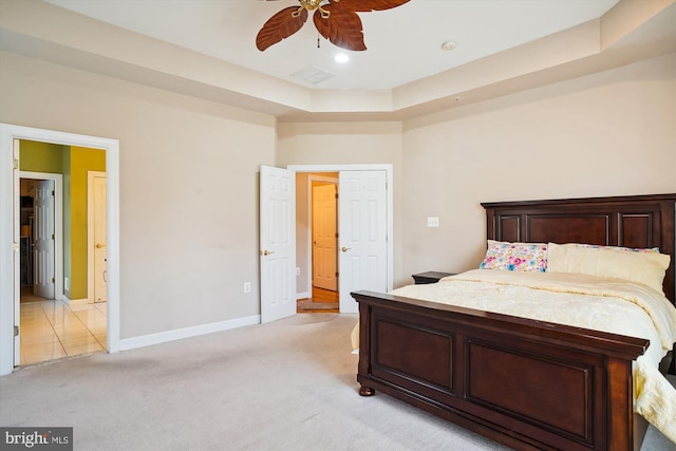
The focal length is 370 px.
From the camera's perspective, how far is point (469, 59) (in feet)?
12.3

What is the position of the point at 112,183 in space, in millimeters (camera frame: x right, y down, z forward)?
(-2132, -399, 3510)

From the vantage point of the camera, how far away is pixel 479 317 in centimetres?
197

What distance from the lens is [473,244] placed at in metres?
4.35

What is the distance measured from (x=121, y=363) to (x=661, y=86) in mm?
5163

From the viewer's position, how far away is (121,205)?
3.58 meters

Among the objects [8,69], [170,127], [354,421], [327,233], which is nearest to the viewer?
[354,421]

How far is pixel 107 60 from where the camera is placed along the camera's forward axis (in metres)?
3.16

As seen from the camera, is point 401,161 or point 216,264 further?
point 401,161

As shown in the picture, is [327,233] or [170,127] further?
[327,233]

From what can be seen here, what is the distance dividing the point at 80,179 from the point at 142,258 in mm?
2964

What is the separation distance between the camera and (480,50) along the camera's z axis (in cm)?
354

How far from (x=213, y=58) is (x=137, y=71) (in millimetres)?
720

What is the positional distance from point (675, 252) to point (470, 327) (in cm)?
226

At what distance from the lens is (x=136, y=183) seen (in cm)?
368

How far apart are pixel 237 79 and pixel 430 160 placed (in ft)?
8.18

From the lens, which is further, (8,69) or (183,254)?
(183,254)

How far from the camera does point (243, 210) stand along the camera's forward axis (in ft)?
14.8

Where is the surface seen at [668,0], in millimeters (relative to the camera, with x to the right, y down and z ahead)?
(2164, -1475, 2434)

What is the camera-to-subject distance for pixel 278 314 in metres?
4.75

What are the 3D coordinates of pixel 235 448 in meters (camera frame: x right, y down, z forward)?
(-0.55, 1.19, 1.99)

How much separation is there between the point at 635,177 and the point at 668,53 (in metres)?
1.04

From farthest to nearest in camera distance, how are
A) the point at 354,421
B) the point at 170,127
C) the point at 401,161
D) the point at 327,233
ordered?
the point at 327,233 → the point at 401,161 → the point at 170,127 → the point at 354,421
